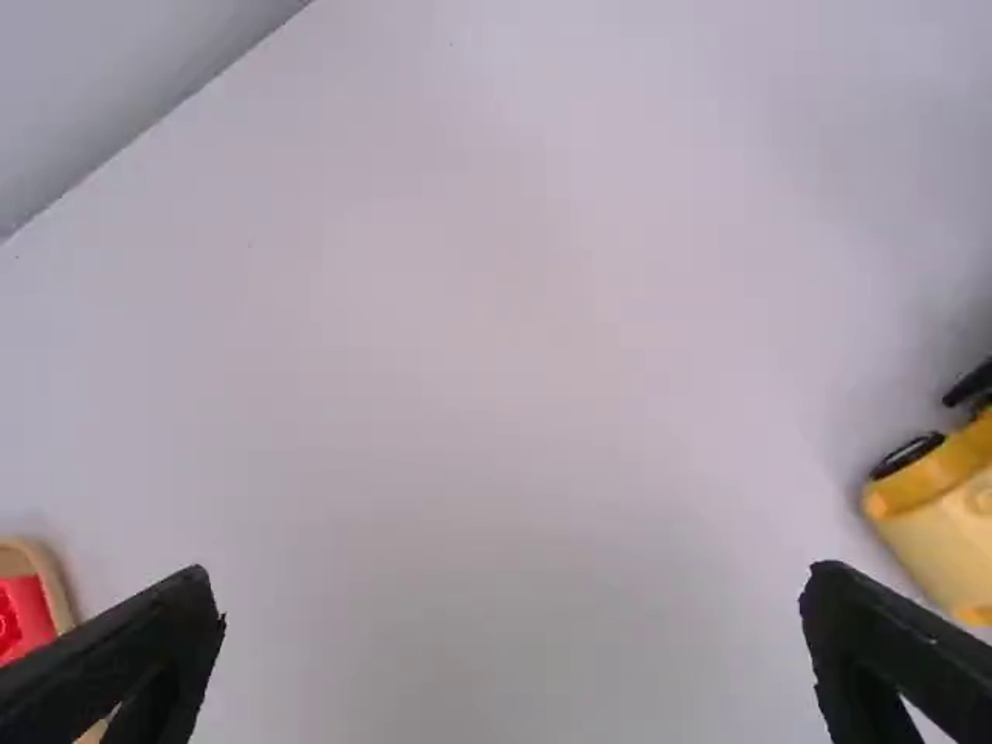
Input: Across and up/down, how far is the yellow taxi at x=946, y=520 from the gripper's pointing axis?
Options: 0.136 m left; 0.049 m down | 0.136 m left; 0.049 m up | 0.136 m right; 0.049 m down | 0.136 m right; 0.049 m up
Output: 0.136 m right; 0.049 m down
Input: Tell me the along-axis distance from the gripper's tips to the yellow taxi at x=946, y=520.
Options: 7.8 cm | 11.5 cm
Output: 7.8 cm
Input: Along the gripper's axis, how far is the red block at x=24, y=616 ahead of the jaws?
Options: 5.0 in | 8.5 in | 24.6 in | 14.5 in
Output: 5.0 in
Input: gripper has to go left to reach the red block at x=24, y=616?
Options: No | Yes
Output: Yes
